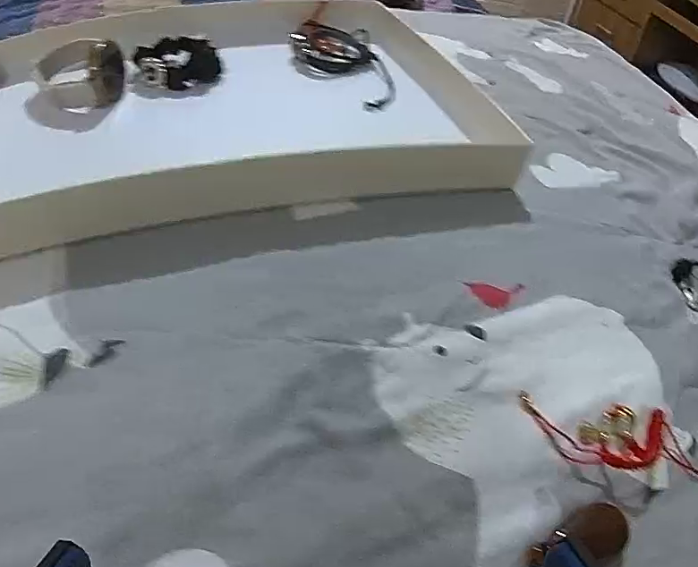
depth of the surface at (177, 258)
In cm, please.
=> approx. 24.4 cm
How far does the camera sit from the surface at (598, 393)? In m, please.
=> approx. 0.229 m
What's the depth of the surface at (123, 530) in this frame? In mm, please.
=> approx. 158 mm
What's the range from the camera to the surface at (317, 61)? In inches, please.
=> approx. 15.2 in
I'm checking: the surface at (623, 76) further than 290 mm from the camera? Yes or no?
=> yes
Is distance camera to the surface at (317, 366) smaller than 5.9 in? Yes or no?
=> no
